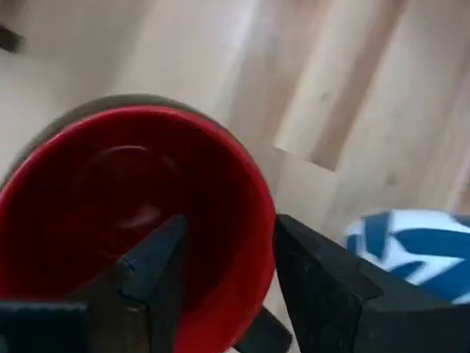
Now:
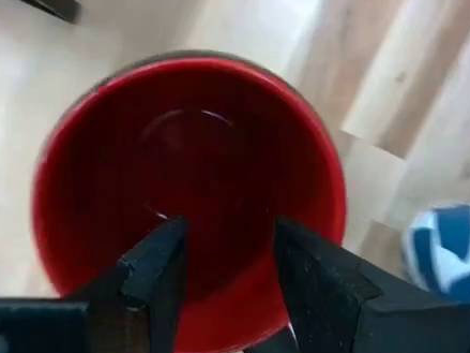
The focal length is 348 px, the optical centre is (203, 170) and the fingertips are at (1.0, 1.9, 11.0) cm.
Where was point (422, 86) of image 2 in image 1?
[344, 105]
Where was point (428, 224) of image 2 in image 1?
[357, 231]
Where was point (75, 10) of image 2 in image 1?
[15, 40]
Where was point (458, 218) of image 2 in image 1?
[379, 224]
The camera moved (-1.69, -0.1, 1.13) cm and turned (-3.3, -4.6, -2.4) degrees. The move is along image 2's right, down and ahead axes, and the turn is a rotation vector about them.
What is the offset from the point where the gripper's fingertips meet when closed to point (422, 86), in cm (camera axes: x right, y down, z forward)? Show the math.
Same point in image 1: (344, 105)
Lens distortion: small
Without the rotation = (344, 105) rotated by (3.3, 4.6, 2.4) degrees = (383, 88)
Parallax in x = 383 - 422 = -39 px
Pixels from centre = 383 - 203 = 180 px
Depth = (focal length * move right - pixels from centre * move ahead) / parallax = (348 * (-1.69) - 180 * 1.13) / (-39) = (-588.12 - 203.4) / (-39) = -791.52 / (-39) = 20.3 cm
Right of the camera ~ 12.9 cm
Down from the camera ~ -5.0 cm
Offset = (right, down, depth) - fingertips = (12.9, -5.0, 20.3) - (1.0, 1.9, 11.0) = (11.9, -6.9, 9.3) cm
Would closing now pinch that exact spot? no
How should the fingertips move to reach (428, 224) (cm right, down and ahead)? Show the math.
Same point in image 1: (357, 231)
Lens distortion: small
Without the rotation = (357, 231) rotated by (3.3, 4.6, 2.4) degrees = (388, 220)
Parallax in x = 388 - 428 = -40 px
Pixels from centre = 388 - 203 = 185 px
Depth = (focal length * move right - pixels from centre * move ahead) / parallax = (348 * (-1.69) - 185 * 1.13) / (-40) = (-588.12 - 209.05) / (-40) = -797.17 / (-40) = 19.9 cm
Right of the camera = (x - centre x) * depth / focal length = (428 - 203) * 19.9 / 348 = 12.9 cm
Down from the camera = (y - centre y) * depth / focal length = (224 - 170) * 19.9 / 348 = 3.1 cm
Offset = (right, down, depth) - fingertips = (12.9, 3.1, 19.9) - (1.0, 1.9, 11.0) = (11.9, 1.2, 8.9) cm
Would closing now pinch that exact spot? no
